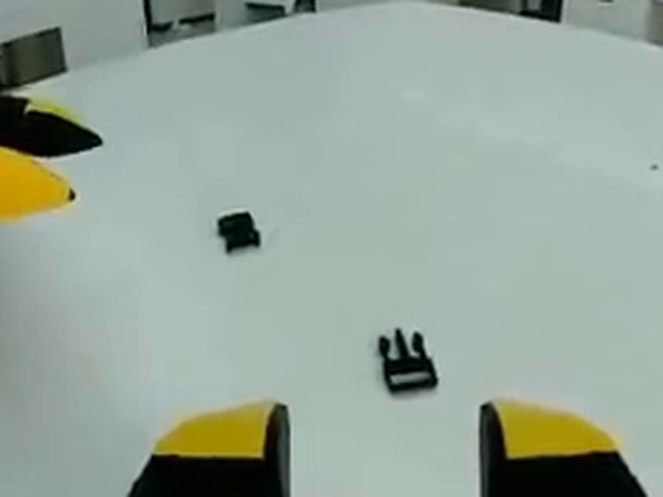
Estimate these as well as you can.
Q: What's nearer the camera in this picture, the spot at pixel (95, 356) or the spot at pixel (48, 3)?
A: The spot at pixel (95, 356)
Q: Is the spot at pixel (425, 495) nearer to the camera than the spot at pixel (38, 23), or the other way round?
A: The spot at pixel (425, 495)
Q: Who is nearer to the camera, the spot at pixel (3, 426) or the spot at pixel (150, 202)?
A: The spot at pixel (3, 426)
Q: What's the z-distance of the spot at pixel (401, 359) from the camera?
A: Approximately 209 mm
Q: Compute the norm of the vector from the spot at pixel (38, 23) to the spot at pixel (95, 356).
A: Approximately 2067 mm
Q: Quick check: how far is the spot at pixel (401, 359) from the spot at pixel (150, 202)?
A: Approximately 205 mm
